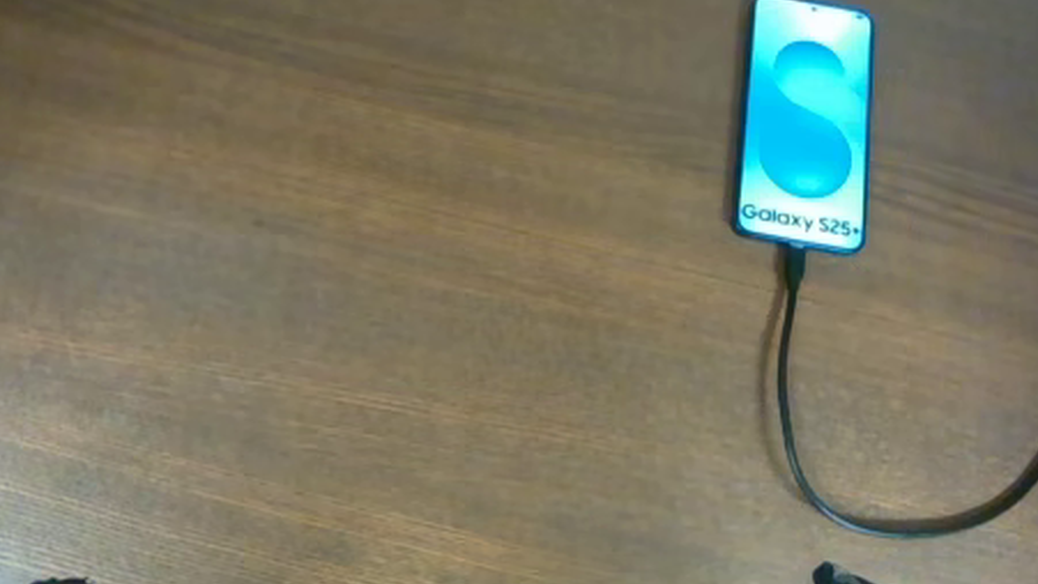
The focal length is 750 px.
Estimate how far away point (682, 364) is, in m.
0.40
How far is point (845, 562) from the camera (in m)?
0.39
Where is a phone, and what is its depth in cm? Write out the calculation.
Pixel: (811, 54)
Endpoints: (744, 118), (868, 128)
Size in the image = √((868 − 744)² + (128 − 118)²) = 124 px
Real size ≈ 7.4 cm
Distance = focal length × real size / size in the image = 750 × 7.4 / 124 = 44.8 cm
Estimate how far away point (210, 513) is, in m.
0.36
